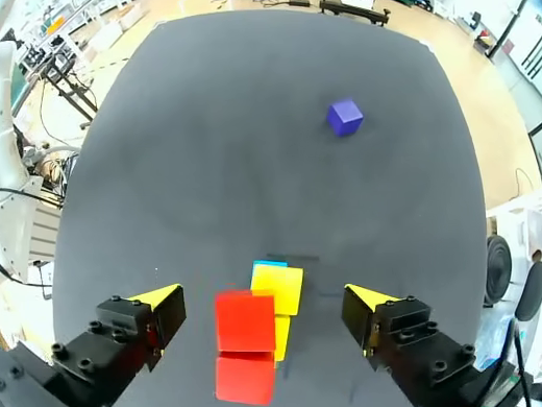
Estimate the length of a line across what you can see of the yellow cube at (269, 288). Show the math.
Actual size ~ 3.0 cm
Edges: (251, 287), (300, 292)
Size in the image = sqrt((300 - 251)**2 + (292 - 287)**2) = 49 px
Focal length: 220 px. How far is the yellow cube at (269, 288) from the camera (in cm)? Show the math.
Depth = focal length * actual size / size in the image = 220 * 3.0 / 49 = 13.5 cm
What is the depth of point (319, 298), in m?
0.21
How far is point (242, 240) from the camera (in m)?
0.23
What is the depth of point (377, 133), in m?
0.25
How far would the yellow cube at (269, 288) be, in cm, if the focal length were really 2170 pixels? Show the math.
Depth = focal length * actual size / size in the image = 2170 * 3.0 / 49 = 132.9 cm
